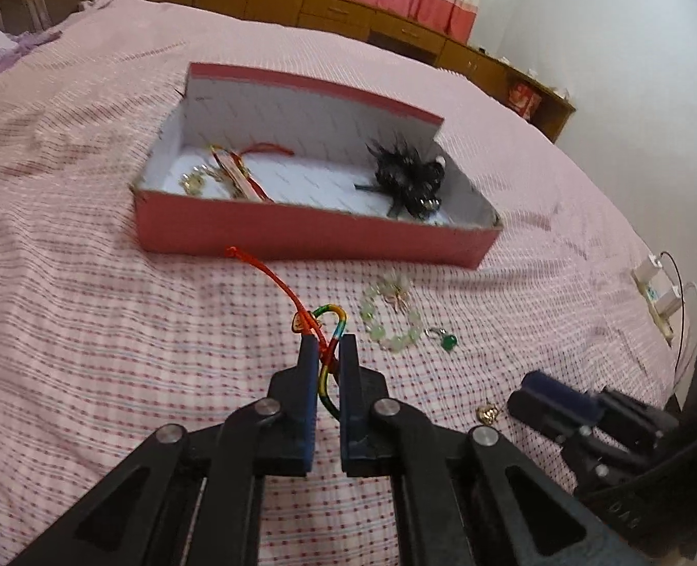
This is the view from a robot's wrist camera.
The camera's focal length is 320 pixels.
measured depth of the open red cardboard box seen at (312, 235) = 19 centimeters
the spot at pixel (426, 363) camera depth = 18 centimeters
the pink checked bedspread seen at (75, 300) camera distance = 13 centimeters
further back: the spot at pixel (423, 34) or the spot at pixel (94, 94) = the spot at pixel (423, 34)
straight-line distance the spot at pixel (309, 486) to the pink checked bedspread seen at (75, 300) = 15 centimeters
